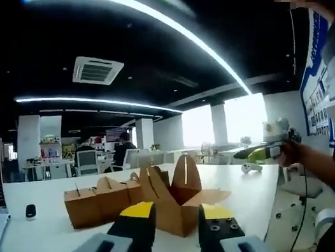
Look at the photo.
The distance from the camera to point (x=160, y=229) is 0.24 m.
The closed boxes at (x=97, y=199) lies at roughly 0.28 m from the camera.
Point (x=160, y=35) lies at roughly 1.87 m from the camera.
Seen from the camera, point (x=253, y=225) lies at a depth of 0.19 m.
